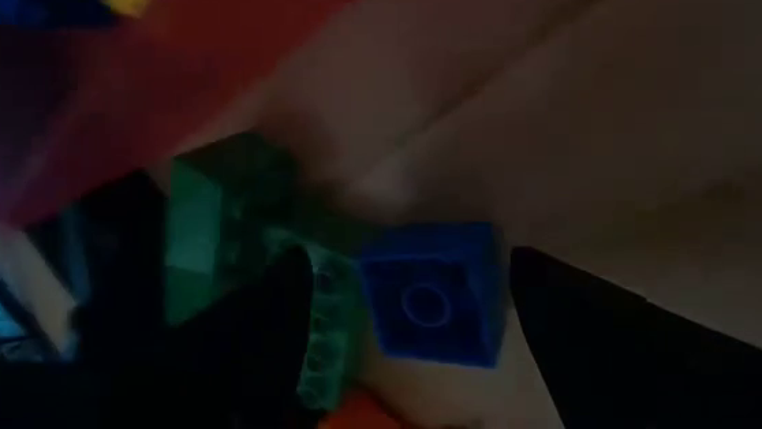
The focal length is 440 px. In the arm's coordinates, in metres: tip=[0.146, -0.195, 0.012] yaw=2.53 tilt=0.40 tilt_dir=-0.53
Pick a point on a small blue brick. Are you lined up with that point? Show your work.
Small blue brick: pixel (430, 306)
Where the gripper would land: (425, 250)
Error right in the image ~ 0.002 m
Error up in the image ~ -0.015 m
Image right, in the arm's axes = (cos(yaw), sin(yaw)) = (cos(2.53), sin(2.53)) = (-0.819, 0.574)
Image up, in the arm's axes = (-sin(yaw), cos(yaw)) = (-0.574, -0.819)
Move = error right * image right + error up * image up = 0.002 * (-0.819, 0.574) + (-0.015) * (-0.574, -0.819) = (0.007, 0.013) m
Goal = tip + move = (0.146, -0.195) + (0.007, 0.013) = (0.153, -0.182) m
Length of the move = sqrt(0.007**2 + 0.013**2) = 0.015 m
Lined up (within 0.02 m)? 0.015 < 0.02, so yes
